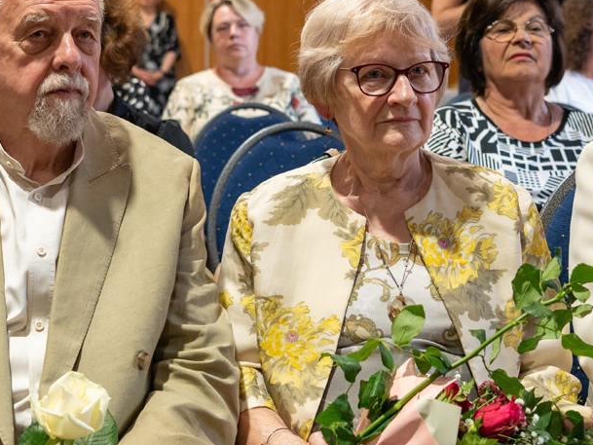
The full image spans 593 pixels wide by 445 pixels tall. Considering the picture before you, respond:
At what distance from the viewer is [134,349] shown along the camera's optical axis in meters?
1.83

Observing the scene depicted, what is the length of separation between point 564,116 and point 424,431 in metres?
2.28

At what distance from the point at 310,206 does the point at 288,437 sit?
0.42m

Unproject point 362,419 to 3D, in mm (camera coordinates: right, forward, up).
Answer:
(98, 1661, -290)

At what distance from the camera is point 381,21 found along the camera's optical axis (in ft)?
6.45

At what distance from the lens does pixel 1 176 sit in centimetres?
197

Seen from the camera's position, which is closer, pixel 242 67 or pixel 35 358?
pixel 35 358

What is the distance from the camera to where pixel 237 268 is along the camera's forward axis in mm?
2027

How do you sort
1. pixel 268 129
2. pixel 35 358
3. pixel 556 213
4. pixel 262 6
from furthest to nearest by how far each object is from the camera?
pixel 262 6 > pixel 268 129 > pixel 556 213 > pixel 35 358

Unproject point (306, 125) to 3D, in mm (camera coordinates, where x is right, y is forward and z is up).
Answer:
(27, 3028, 259)

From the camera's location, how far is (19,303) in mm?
1885

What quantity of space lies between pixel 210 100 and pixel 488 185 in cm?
367

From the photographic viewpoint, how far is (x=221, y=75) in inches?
233

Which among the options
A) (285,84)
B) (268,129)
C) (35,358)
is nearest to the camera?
(35,358)

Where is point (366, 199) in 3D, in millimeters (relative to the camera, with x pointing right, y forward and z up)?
(127, 2047, 42)

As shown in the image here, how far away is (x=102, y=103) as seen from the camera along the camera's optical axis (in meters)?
3.28

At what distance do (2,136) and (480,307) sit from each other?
868 millimetres

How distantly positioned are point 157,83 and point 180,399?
8.09 m

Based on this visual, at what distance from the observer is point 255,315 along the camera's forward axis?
79.2 inches

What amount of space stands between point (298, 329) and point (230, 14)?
4.27 m

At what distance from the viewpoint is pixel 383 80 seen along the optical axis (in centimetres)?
198

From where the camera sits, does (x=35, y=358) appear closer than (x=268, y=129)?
Yes
